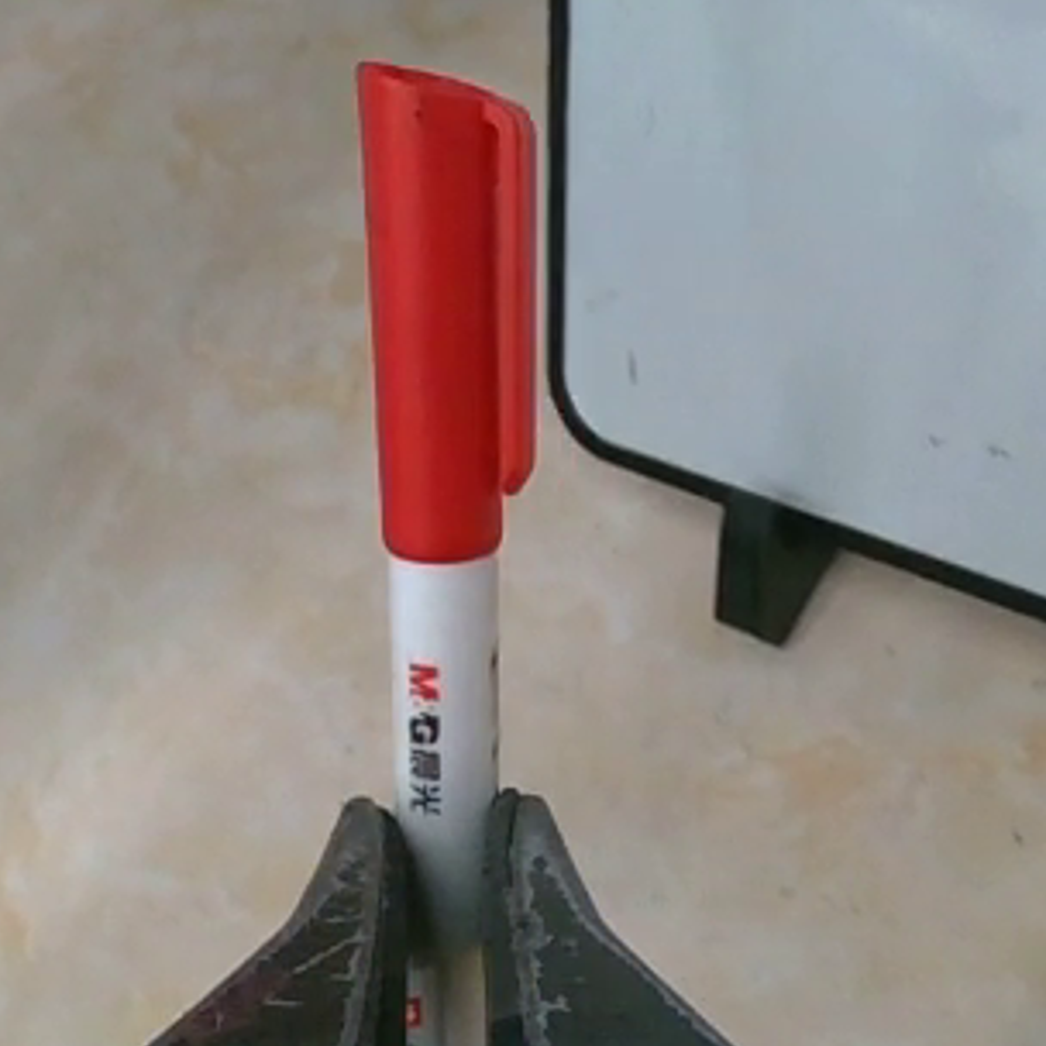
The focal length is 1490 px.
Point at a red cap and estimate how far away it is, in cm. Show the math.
Position in the image: (445, 135)
Edges: (444, 79), (471, 560)
Apparent size = √((471 - 444)² + (560 - 79)²) = 482 px
Physical size ≈ 3.9 cm
Distance from the camera = focal length · physical size / apparent size = 1490 · 3.9 / 482 = 12.1 cm
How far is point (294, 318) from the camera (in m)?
0.474
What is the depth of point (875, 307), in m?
0.301
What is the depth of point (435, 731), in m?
0.133
